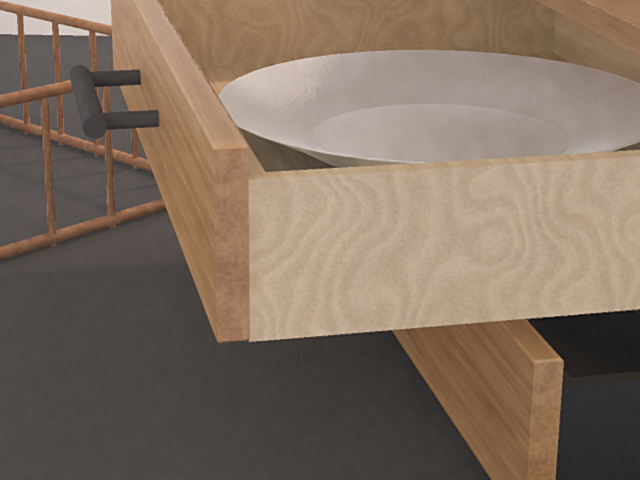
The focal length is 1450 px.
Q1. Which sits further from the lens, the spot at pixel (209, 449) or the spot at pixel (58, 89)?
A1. The spot at pixel (58, 89)

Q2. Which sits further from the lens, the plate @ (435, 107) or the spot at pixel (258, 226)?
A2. The plate @ (435, 107)

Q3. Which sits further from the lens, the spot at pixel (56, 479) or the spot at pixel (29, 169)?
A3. The spot at pixel (29, 169)

